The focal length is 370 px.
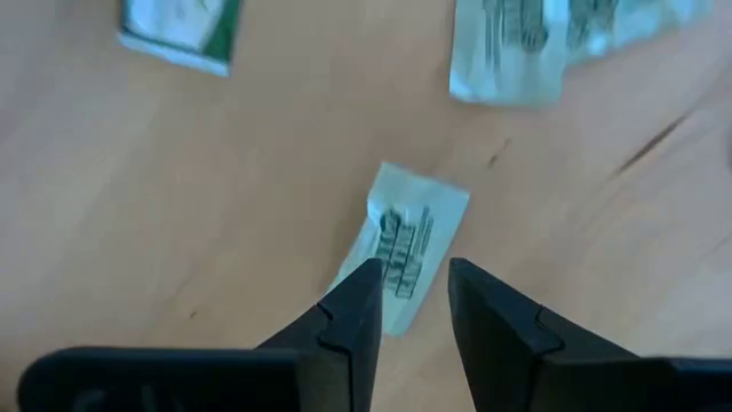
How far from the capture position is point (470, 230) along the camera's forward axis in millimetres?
137

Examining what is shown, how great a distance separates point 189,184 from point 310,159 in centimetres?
4.9

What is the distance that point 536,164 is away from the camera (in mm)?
131

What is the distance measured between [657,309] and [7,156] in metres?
0.259

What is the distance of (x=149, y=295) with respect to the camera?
0.153m

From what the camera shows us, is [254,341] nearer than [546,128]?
No

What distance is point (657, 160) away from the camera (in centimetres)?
12.7

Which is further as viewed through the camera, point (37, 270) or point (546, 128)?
point (37, 270)

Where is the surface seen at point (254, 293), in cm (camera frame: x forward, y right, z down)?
(14.8, -4.6, 3.4)

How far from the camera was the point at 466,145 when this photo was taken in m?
0.132

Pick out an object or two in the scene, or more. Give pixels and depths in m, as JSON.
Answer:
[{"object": "green-and-white paper sachet", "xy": [406, 242], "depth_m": 0.139}]

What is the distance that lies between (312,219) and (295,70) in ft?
0.178

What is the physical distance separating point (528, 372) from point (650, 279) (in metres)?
0.108

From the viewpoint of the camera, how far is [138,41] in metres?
0.134

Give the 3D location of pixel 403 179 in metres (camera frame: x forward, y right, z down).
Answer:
(0.135, 0.012, -0.011)

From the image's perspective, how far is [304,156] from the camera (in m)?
0.137

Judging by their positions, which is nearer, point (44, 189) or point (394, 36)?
point (394, 36)

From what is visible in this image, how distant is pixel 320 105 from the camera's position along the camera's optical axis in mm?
133
